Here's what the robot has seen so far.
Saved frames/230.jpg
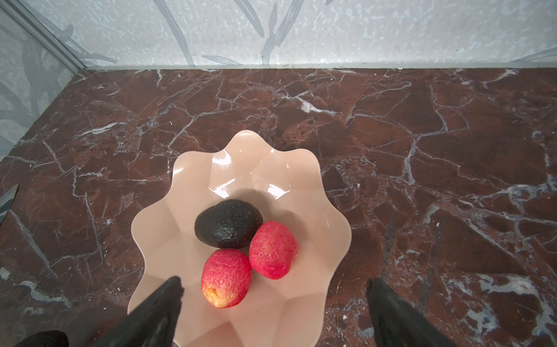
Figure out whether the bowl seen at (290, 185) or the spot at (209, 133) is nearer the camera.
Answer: bowl seen at (290, 185)
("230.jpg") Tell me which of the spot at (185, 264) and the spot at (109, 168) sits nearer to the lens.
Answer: spot at (185, 264)
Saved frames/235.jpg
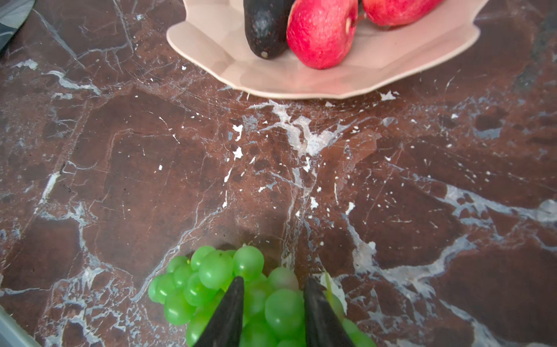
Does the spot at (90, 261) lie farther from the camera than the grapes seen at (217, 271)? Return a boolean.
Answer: True
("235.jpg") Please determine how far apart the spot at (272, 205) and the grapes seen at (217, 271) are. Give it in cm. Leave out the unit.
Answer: 7.3
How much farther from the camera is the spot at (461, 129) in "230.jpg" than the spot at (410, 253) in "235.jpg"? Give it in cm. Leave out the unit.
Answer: 15.8
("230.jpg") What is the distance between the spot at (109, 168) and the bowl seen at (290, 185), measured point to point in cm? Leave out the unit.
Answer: 36.2
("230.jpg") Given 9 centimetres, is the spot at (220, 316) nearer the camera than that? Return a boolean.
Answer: False
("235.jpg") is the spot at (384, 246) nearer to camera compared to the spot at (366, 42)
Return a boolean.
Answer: True
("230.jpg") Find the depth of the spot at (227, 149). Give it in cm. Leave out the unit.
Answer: 28.7
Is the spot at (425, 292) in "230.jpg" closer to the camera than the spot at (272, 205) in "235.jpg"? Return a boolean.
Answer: False
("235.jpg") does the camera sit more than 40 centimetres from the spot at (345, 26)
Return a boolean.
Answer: False
